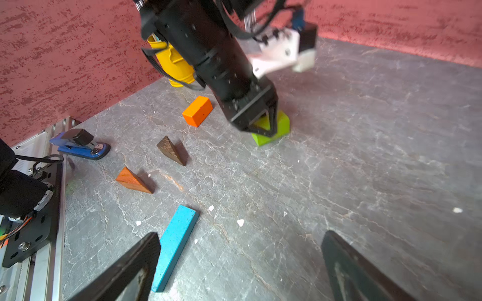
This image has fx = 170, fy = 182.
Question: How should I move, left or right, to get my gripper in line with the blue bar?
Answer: Left, I think.

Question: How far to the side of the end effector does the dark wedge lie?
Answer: About 11.7 cm to the left, I think.

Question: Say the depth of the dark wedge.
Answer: Approximately 29.4 cm.

